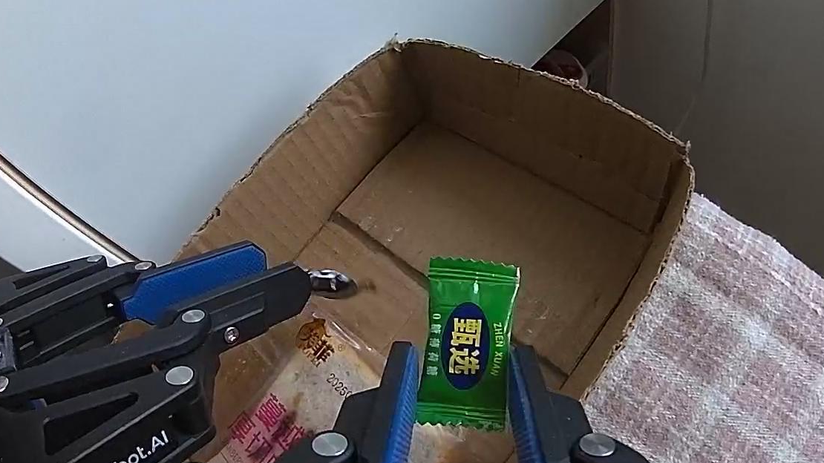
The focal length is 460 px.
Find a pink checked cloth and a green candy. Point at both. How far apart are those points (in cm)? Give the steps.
Pink checked cloth: at (744, 361), depth ≈ 17.4 cm
Green candy: at (472, 297), depth ≈ 12.3 cm
Difference in the image plane ≈ 13.3 cm
Depth difference = 17.4 - 12.3 = 5.1 cm
Distance = sqrt(difference in the image plane^2 + depth difference^2) = sqrt(13.3^2 + 5.1^2) = 14.2 cm
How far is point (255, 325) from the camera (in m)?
0.130
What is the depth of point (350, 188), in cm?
25.6
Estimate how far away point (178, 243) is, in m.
0.252
